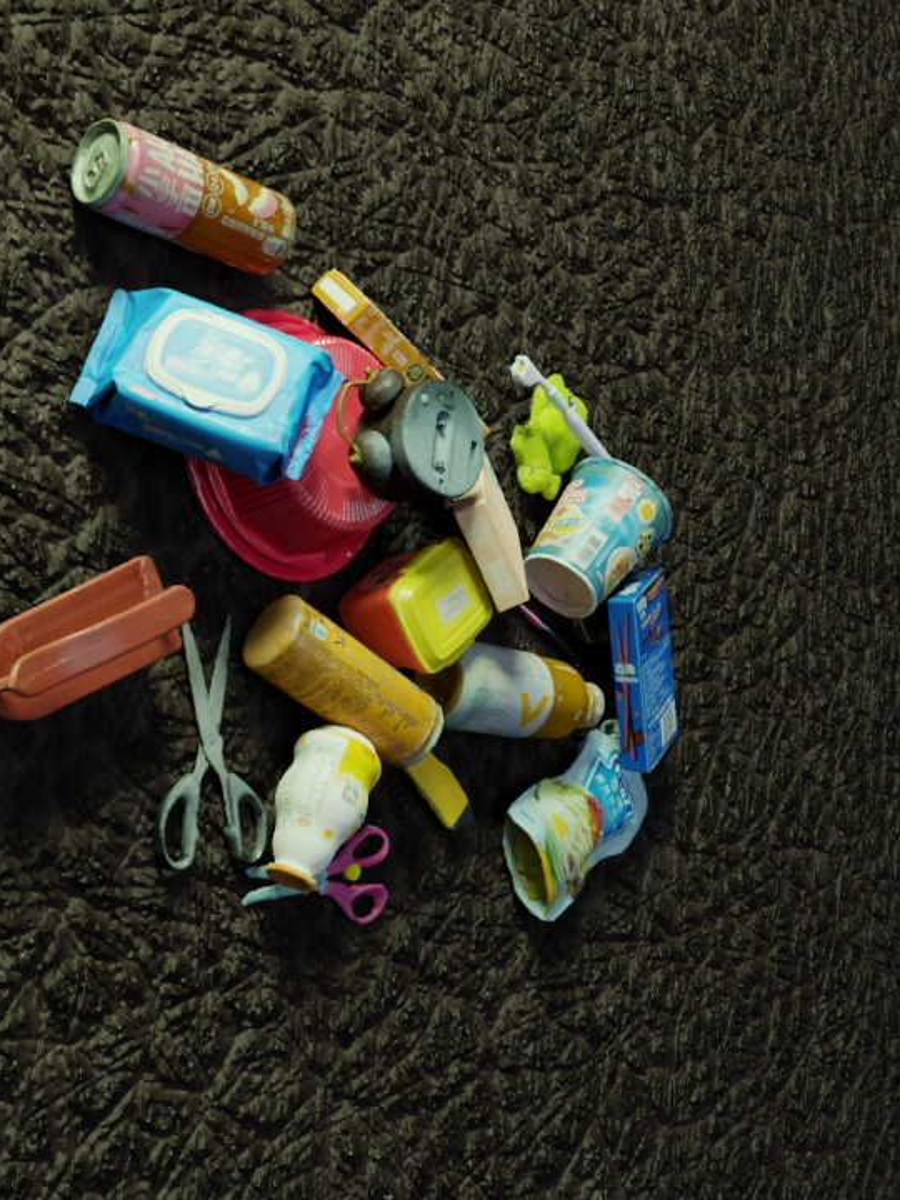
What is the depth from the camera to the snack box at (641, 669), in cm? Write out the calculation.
Edges: (633, 572), (653, 770)
Actual size across the line of sight ≈ 16.9 cm
Size in the image = √((653 - 633)² + (770 - 572)²) = 199 px
Focal length ≈ 1530 px
Depth = focal length × actual size / size in the image = 1530 × 16.9 / 199 = 129.9 cm
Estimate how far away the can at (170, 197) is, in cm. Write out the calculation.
Edges: (76, 148), (293, 245)
Actual size across the line of sight ≈ 15.5 cm
Size in the image = √((293 - 76)² + (245 - 148)²) = 238 px
Depth = focal length × actual size / size in the image = 1530 × 15.5 / 238 = 99.6 cm
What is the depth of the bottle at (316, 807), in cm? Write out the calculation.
Edges: (346, 728), (290, 887)
Actual size across the line of sight ≈ 11.4 cm
Size in the image = √((346 - 290)² + (887 - 728)²) = 169 px
Depth = focal length × actual size / size in the image = 1530 × 11.4 / 169 = 103.2 cm
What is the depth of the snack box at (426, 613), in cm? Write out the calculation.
Edges: (344, 627), (473, 562)
Actual size across the line of sight ≈ 10.5 cm
Size in the image = √((473 - 344)² + (627 - 562)²) = 144 px
Depth = focal length × actual size / size in the image = 1530 × 10.5 / 144 = 111.6 cm
